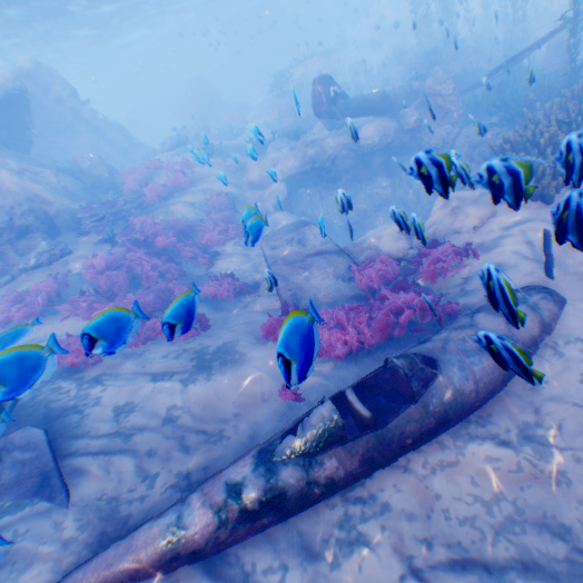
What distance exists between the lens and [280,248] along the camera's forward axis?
998 centimetres

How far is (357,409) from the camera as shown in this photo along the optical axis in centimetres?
481

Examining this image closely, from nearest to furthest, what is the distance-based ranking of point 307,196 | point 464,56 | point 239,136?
point 307,196 < point 464,56 < point 239,136

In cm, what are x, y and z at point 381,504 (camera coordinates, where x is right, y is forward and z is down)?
(113, 458, 264)

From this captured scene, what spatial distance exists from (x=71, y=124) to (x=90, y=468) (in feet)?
87.5

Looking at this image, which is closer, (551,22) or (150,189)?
(150,189)

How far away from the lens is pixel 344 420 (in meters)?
5.71

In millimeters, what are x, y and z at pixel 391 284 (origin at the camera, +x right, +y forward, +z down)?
(2178, 7627, -176)

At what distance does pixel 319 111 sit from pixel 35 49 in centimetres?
3439

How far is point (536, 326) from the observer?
18.7ft

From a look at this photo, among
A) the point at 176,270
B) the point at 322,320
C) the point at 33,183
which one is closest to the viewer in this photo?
the point at 322,320

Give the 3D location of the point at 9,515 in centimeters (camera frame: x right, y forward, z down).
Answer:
(-353, 491, 279)

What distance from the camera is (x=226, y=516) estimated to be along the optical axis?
4.36m

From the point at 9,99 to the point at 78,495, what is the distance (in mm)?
19804

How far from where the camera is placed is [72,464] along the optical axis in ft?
18.1

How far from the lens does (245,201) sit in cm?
1798

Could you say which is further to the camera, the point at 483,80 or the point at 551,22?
the point at 551,22

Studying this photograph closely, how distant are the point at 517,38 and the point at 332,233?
63.2 feet

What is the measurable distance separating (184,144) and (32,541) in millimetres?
24305

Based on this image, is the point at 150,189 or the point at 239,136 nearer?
the point at 150,189

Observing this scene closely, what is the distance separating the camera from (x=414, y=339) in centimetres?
674

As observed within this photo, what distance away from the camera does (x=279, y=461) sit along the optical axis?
4.60 m

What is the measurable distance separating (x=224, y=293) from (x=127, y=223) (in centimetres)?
683
